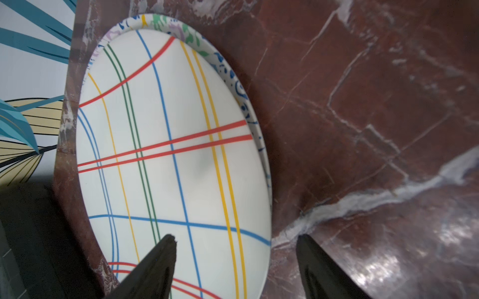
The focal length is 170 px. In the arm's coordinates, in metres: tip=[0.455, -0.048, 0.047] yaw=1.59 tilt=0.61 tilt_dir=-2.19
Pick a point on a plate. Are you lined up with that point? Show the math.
Plate: at (172, 175)
Where the gripper would land if lowered vertically: (248, 228)
Gap right in the picture ≈ -0.074 m
Gap up in the picture ≈ 0.021 m
Picture right, in the arm's axes = (cos(yaw), sin(yaw)) = (cos(1.59), sin(1.59)) = (-0.019, 1.000)
Picture up, in the arm's axes = (-sin(yaw), cos(yaw)) = (-1.000, -0.019)
Move = gap right · picture right + gap up · picture up = -0.074 · (-0.019, 1.000) + 0.021 · (-1.000, -0.019) = (-0.020, -0.074) m
Goal = tip + move = (0.455, -0.048) + (-0.020, -0.074) = (0.435, -0.122) m
Distance to move = √((-0.020)² + (-0.074)²) = 0.077 m
Lined up (within 0.02 m)? 0.077 ≥ 0.02, so no
